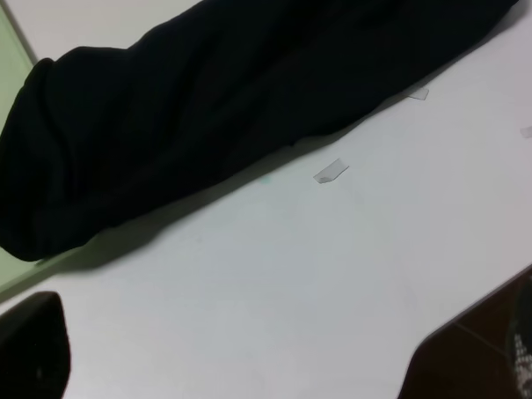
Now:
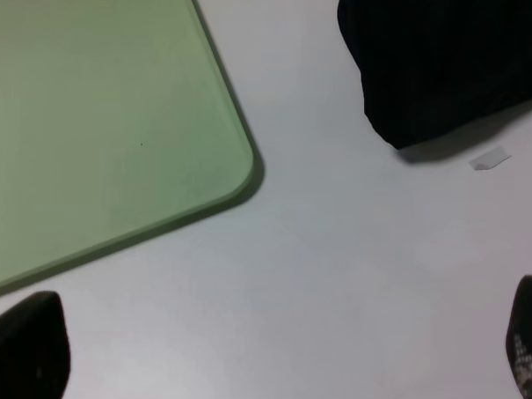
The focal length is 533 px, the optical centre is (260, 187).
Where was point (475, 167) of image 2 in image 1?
[319, 181]
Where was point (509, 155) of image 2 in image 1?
[347, 166]
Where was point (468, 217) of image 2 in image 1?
[319, 228]
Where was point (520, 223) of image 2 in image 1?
[363, 226]
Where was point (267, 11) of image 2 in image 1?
hidden
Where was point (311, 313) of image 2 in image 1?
[184, 347]
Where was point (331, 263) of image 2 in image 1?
[199, 294]
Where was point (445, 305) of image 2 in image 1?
[308, 314]
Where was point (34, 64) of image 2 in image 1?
out of view
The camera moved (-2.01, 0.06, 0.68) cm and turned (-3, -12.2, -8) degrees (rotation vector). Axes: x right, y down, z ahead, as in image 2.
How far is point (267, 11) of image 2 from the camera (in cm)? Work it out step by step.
Same point in image 1: hidden, so can't triangulate
Depth ≈ 49.1 cm
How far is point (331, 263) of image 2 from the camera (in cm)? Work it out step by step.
Same point in image 1: (199, 294)
Lens distortion: small
Without the rotation = (199, 294) rotated by (3, 12.2, 8) degrees = (300, 263)
Disparity in x = 300 − 331 = -31 px
Pixels from centre = 300 − 260 = 40 px
Depth = (focal length × move right − pixels from centre × move ahead) / disparity = (533 × (-2.01) − 40 × 0.68) / (-31) = (-1071.33 − 27.2) / (-31) = -1098.53 / (-31) = 35.4 cm
